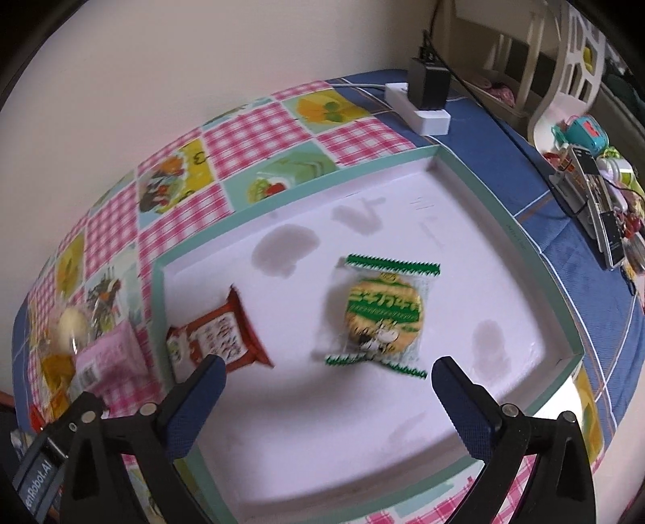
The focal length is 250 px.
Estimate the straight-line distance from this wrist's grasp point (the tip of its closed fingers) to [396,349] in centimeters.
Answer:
4.0

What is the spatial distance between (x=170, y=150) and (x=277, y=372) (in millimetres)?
348

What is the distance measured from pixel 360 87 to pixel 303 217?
0.299 meters

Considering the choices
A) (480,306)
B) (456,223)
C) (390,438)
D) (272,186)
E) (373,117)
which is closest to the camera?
(390,438)

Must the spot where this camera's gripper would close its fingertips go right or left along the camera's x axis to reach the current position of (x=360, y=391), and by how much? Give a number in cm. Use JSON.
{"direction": "right", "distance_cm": 2.0}

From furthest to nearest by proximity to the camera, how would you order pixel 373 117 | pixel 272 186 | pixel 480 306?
pixel 373 117
pixel 272 186
pixel 480 306

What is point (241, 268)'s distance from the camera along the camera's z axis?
0.194m

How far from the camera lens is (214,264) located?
0.198 meters

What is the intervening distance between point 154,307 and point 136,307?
66 millimetres

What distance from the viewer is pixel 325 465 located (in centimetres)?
13.1

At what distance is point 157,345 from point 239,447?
0.311ft

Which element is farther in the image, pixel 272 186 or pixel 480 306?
pixel 272 186

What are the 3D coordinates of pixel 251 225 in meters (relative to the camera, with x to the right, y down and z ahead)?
(-0.063, -0.049, 0.197)

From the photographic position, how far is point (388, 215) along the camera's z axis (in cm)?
19.9

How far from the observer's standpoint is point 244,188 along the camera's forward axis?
23.5cm

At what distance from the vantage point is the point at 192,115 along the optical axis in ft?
0.911

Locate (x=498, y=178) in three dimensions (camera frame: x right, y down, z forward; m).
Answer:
(0.195, -0.120, 0.214)

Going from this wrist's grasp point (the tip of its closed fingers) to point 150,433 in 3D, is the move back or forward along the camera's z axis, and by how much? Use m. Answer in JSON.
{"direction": "back", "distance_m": 0.079}

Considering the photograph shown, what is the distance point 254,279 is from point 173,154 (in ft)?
0.856

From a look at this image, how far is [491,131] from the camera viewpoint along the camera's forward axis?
25.2 centimetres

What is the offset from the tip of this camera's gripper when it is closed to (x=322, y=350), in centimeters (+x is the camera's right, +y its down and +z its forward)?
(-0.4, 0.8, 3.3)

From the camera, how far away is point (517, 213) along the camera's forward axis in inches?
7.62

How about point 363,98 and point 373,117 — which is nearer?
point 373,117

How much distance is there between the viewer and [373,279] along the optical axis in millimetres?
155

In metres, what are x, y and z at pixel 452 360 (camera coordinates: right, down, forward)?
(0.054, 0.033, 0.093)

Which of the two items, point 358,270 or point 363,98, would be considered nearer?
point 358,270

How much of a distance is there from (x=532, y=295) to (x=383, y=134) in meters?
0.234
